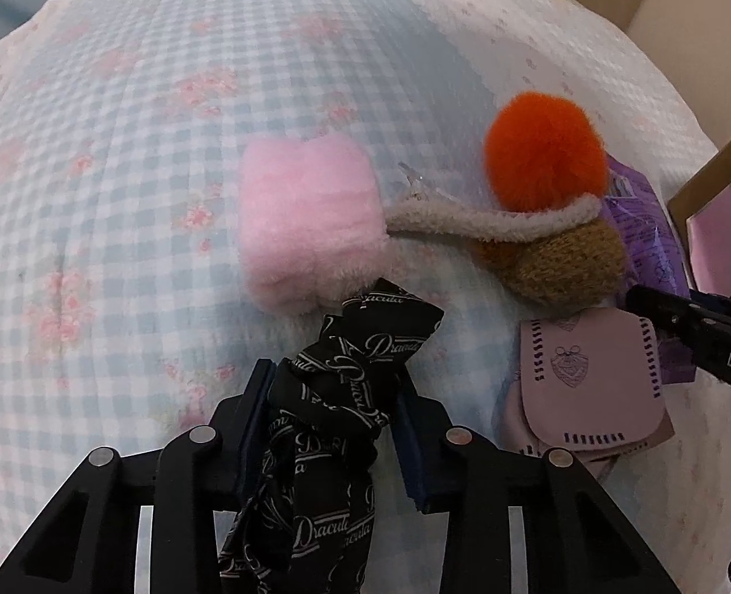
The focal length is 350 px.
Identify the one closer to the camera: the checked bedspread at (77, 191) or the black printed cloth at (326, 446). the black printed cloth
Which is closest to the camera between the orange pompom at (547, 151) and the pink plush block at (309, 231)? the pink plush block
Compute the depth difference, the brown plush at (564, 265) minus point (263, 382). 4.5 centimeters
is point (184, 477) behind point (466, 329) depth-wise no
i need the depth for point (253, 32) 22.4 centimeters
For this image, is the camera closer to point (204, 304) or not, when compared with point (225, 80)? yes
